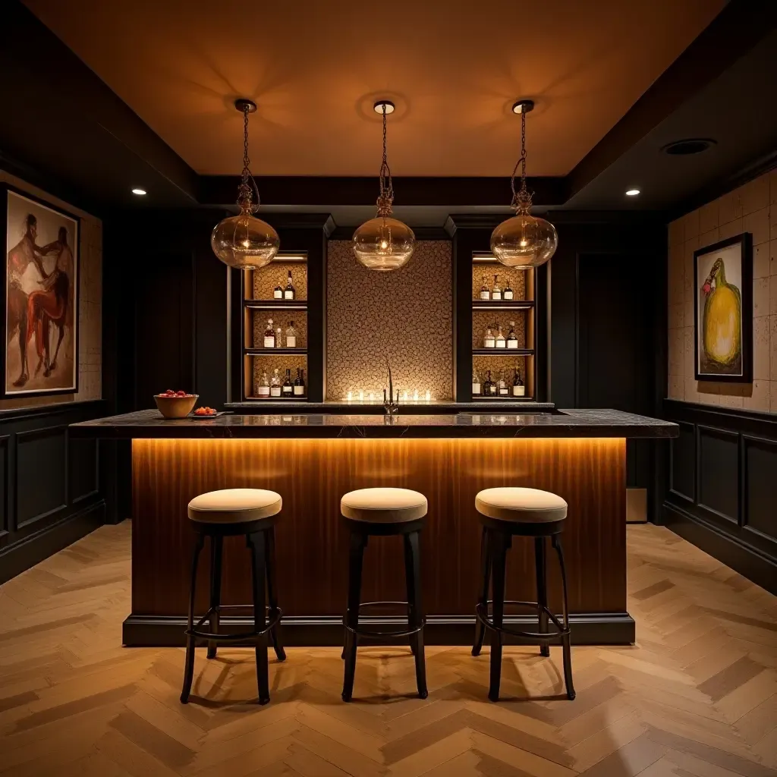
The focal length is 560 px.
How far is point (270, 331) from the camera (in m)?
5.543
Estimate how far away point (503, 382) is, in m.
5.643
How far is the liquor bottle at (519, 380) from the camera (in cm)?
566.4
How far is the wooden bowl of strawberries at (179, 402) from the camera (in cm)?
303.9
